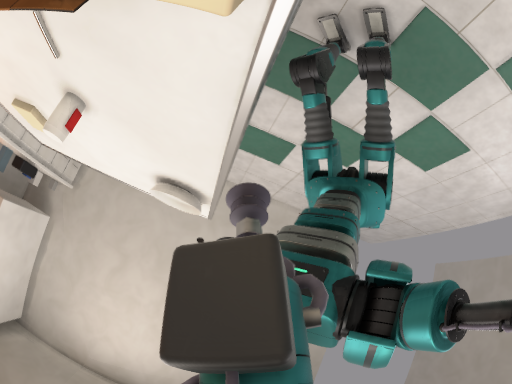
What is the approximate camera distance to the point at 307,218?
1.840 feet

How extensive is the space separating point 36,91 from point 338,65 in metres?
1.198

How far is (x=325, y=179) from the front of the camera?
26.78 inches

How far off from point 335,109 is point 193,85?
4.160 feet

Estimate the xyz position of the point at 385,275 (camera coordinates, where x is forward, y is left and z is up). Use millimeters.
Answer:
(316, -192, -124)

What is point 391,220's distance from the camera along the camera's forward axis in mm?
2532

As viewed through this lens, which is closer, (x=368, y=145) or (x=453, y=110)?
(x=368, y=145)

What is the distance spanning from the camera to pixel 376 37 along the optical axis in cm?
72.8

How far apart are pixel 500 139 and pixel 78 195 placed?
13.301 feet

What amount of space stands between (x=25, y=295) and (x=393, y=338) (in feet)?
12.071

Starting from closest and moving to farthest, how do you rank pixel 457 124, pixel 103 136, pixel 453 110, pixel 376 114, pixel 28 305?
pixel 103 136 < pixel 376 114 < pixel 453 110 < pixel 457 124 < pixel 28 305

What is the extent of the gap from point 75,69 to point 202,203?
59.2 centimetres

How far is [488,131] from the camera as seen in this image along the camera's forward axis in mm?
924

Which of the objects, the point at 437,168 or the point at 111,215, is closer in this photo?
the point at 437,168

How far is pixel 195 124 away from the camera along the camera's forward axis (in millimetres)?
349

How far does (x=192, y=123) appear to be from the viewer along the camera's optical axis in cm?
34.9

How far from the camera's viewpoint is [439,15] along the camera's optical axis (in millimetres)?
586

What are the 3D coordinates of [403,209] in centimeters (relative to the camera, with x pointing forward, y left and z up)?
(218.4, -149.7, -17.8)

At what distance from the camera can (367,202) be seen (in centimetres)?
62.5

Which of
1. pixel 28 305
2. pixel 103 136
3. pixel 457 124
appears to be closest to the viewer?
pixel 103 136

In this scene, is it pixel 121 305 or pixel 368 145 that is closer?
pixel 368 145

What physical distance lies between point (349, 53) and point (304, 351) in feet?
3.965

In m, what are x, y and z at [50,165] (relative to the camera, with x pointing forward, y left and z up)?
(1.945, 2.163, 0.279)
